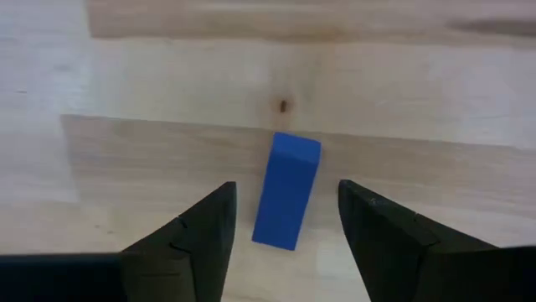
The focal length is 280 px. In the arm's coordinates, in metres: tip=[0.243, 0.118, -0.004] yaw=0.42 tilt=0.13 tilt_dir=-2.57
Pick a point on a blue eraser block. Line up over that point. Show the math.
Blue eraser block: pixel (295, 154)
Where the gripper would land: (293, 197)
Error right in the picture ≈ 0.000 m
Error up in the picture ≈ 0.017 m
Picture right, in the arm's axes = (cos(yaw), sin(yaw)) = (cos(0.42), sin(0.42)) = (0.913, 0.408)
Picture up, in the arm's axes = (-sin(yaw), cos(yaw)) = (-0.408, 0.913)
Move = error right × picture right + error up × picture up = 0.000 × (0.913, 0.408) + 0.017 × (-0.408, 0.913) = (-0.007, 0.016) m
Target = tip + move = (0.243, 0.118) + (-0.007, 0.016) = (0.236, 0.134) m
Distance to move = √((-0.007)² + 0.016²) = 0.017 m
Lined up to begin with (within 0.02 m)? 0.017 < 0.02, so yes
